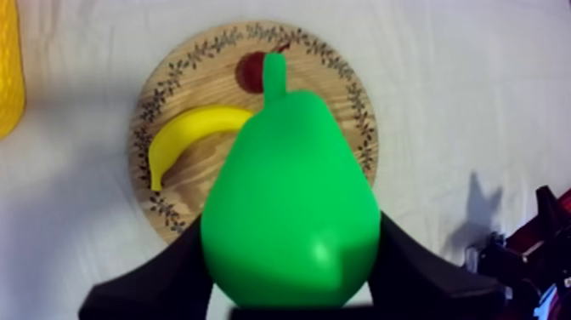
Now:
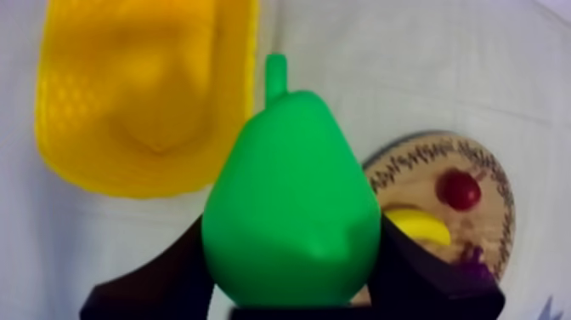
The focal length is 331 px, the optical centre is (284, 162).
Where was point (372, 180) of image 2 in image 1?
[157, 92]
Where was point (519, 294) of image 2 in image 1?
[419, 175]
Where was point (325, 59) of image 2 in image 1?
[96, 6]
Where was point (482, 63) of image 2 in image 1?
out of view
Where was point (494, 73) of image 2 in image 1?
out of view
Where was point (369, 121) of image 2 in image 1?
[145, 41]
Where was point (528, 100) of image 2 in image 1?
out of view
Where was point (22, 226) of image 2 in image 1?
out of view
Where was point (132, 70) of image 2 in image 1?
out of view
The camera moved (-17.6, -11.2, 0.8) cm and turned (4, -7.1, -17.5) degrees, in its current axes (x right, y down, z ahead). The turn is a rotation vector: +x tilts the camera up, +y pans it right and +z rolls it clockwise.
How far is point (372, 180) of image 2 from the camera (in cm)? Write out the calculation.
Same point in image 1: (157, 92)
Lens distortion: too large to triangulate
Depth ≈ 37.1 cm
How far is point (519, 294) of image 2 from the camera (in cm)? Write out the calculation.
Same point in image 1: (419, 175)
Lens distortion: too large to triangulate
Depth ≈ 44.8 cm
